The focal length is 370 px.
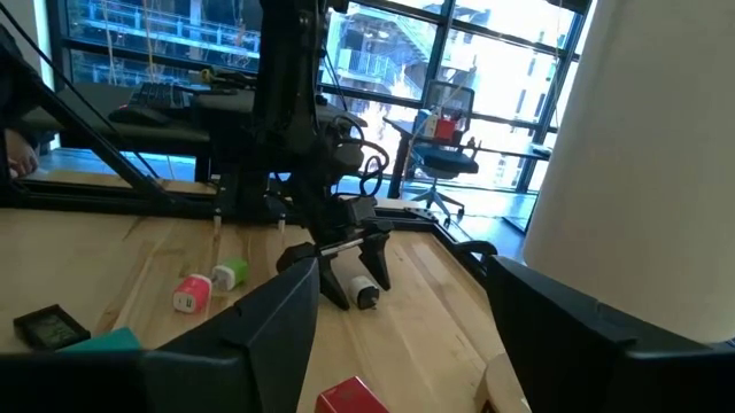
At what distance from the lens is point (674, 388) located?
0.05m

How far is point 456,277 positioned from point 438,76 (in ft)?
10.62

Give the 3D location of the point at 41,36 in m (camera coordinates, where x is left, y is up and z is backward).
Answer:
(2.488, 1.273, -2.751)

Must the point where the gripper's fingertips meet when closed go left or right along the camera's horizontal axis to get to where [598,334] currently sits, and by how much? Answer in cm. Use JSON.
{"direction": "right", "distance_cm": 2.7}

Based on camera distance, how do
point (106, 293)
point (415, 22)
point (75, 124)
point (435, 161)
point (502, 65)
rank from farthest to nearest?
1. point (502, 65)
2. point (415, 22)
3. point (435, 161)
4. point (75, 124)
5. point (106, 293)

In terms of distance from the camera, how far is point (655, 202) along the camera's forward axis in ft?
0.73

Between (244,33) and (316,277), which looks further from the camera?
(244,33)

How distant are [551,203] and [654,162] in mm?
77

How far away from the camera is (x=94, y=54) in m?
2.93

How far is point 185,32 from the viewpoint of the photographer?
2991 mm

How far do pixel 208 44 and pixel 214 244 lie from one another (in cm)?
307.5

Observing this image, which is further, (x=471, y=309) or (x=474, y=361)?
(x=471, y=309)

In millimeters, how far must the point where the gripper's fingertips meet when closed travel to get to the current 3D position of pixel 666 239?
201

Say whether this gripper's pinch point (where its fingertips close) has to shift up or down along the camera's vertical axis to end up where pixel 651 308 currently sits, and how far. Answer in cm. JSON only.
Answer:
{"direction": "down", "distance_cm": 4.6}

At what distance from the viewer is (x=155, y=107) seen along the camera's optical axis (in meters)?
0.93

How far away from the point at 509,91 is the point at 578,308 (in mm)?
4045

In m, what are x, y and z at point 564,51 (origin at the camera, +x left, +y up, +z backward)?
(-1.927, 1.591, -3.770)

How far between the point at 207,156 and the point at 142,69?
277.9 cm

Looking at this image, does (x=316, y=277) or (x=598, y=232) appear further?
(x=598, y=232)

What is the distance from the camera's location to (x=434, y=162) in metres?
2.83

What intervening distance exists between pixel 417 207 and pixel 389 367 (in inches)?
20.05

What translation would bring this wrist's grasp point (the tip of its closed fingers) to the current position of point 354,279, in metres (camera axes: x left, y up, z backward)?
(0.040, -0.081, -0.405)

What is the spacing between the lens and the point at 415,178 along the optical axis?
3.50m

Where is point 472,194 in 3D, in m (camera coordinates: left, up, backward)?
(-1.000, 0.128, -3.838)

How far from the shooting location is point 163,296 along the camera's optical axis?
1.415 ft

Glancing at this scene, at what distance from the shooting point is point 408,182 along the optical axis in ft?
11.41

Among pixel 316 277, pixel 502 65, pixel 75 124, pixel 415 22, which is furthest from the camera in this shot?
pixel 502 65
